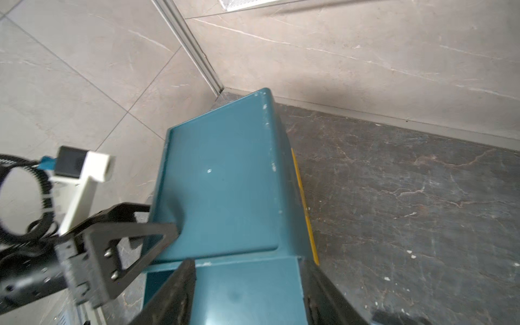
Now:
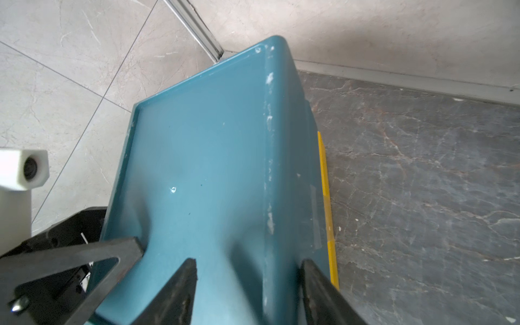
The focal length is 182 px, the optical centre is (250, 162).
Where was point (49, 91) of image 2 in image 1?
[90, 102]
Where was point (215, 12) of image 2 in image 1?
[222, 60]
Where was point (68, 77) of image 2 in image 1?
[106, 94]
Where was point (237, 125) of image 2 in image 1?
[247, 116]
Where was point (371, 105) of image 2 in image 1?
[329, 127]
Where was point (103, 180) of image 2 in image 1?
[112, 181]
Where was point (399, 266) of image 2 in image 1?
[347, 229]
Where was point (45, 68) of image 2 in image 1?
[91, 86]
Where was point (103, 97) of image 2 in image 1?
[128, 111]
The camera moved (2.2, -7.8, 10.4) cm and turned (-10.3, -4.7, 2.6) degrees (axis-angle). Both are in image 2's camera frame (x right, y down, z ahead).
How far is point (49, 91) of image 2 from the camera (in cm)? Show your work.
Same point in image 1: (90, 102)
Lens distortion: small
With the camera's turn undone = (90, 102) rotated by (10.3, 4.7, -2.6) degrees = (101, 76)
Parallax in x = 101 − 49 = 52 px
Pixels from centre = 101 − 250 = -149 px
Depth = (focal length × move right − pixels from centre × move ahead) / parallax = (182 × 2.2 − (-149) × 10.4) / 52 = (400.4 − (-1549.6)) / 52 = 1950 / 52 = 37.5 cm
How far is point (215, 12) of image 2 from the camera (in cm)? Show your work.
Same point in image 1: (222, 60)
Lens distortion: small, but non-square pixels can throw off triangulation
Estimated depth ≈ 43.8 cm
